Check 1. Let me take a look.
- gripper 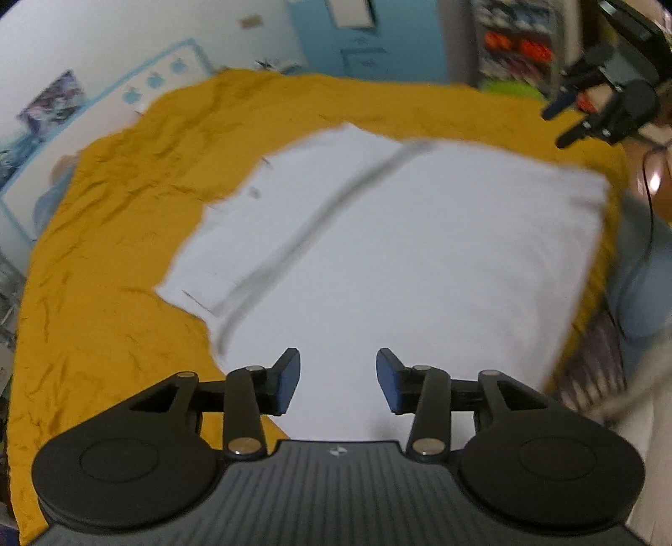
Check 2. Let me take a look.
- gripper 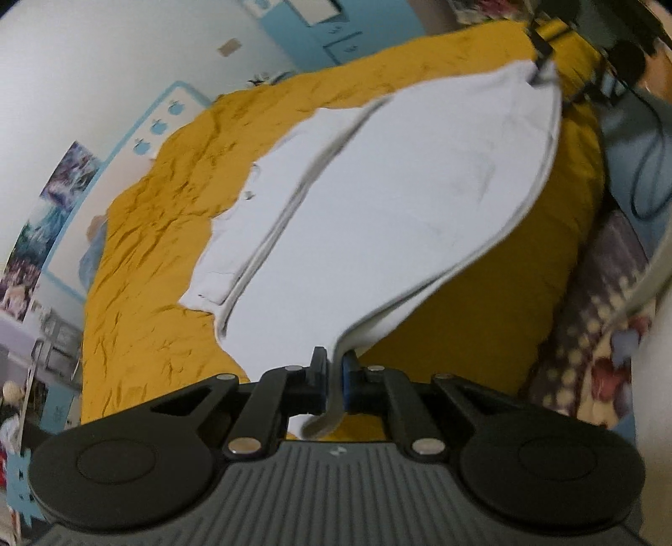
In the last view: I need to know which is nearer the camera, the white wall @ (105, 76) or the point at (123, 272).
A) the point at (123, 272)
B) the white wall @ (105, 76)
A)
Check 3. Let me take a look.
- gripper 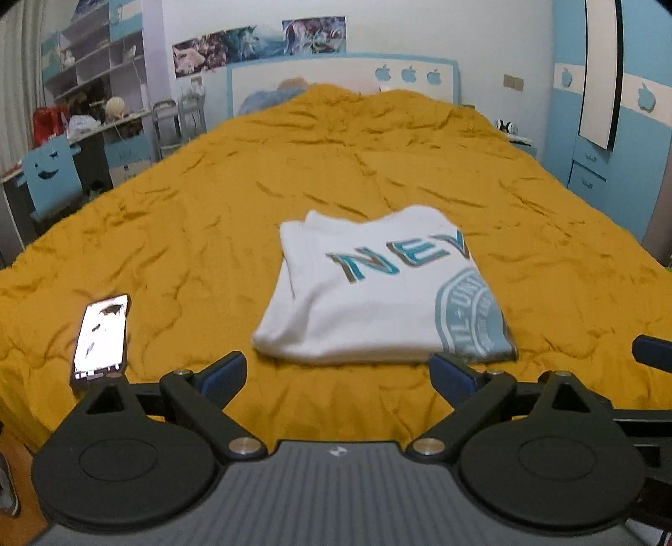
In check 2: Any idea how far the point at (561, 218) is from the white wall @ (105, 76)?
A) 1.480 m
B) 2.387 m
B)
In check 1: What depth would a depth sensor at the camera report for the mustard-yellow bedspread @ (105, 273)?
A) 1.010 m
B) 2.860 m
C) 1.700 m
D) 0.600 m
D)
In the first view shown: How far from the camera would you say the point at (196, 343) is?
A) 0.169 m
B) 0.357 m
B)
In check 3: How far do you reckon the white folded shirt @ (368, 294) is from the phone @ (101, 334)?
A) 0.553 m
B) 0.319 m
B)
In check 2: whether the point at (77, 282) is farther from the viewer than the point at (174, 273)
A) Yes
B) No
A)
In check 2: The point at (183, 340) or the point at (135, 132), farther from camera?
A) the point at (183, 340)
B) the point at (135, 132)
B)
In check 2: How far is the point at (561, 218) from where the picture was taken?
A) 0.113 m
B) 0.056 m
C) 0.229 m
C)
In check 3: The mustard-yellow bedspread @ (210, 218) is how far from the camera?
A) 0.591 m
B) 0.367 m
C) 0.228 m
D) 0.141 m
A)
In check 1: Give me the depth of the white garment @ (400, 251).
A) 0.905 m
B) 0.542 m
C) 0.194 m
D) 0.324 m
D)
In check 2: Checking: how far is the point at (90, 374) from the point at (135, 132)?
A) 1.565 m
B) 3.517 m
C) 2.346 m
A)
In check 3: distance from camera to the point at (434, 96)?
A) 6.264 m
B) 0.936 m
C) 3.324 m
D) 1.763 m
D)
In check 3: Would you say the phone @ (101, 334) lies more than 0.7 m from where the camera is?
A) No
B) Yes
A)
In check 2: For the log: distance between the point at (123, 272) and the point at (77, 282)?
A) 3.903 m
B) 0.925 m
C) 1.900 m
B)
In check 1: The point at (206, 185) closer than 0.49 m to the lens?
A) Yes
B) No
B)
